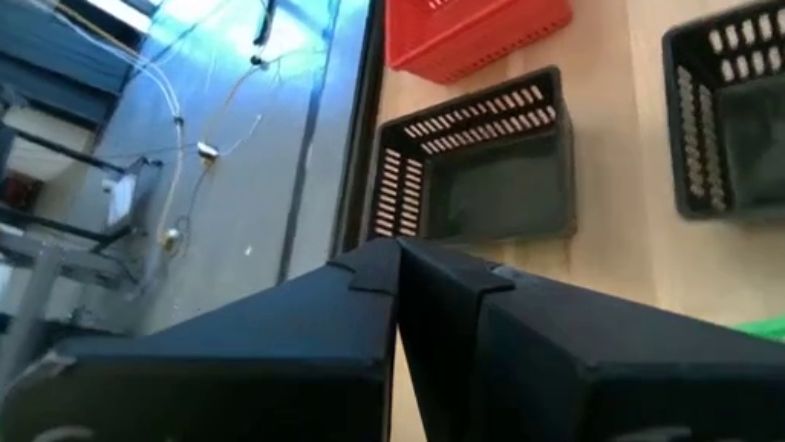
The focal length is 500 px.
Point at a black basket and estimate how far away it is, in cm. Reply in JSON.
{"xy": [475, 184], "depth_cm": 40.4}
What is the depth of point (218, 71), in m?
3.604
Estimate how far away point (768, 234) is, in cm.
25.2
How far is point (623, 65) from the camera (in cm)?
34.1
